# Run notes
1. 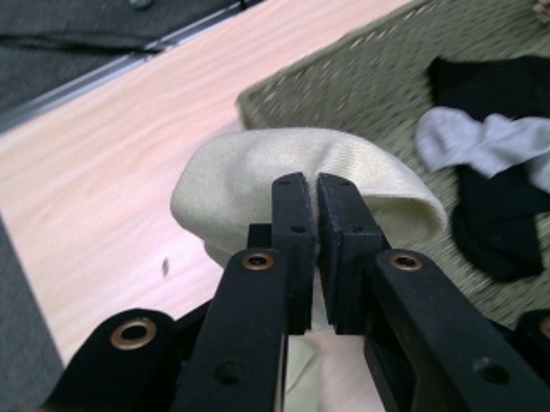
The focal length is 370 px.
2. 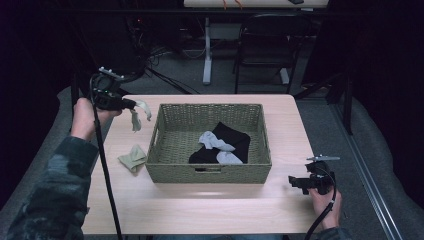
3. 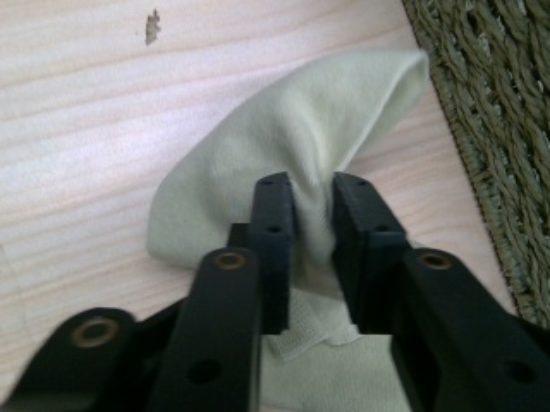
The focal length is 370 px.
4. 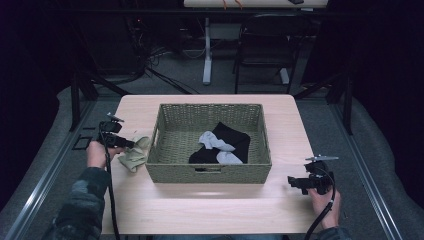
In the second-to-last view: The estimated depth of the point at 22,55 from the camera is 15.0 cm.
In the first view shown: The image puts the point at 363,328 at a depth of 8.8 cm.
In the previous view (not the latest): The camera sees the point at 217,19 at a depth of 16.4 cm.
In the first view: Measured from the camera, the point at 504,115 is 37.2 cm away.
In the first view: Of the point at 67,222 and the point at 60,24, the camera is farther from the point at 60,24.
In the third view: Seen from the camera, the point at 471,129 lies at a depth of 15.9 cm.
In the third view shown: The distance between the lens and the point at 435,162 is 16.9 cm.
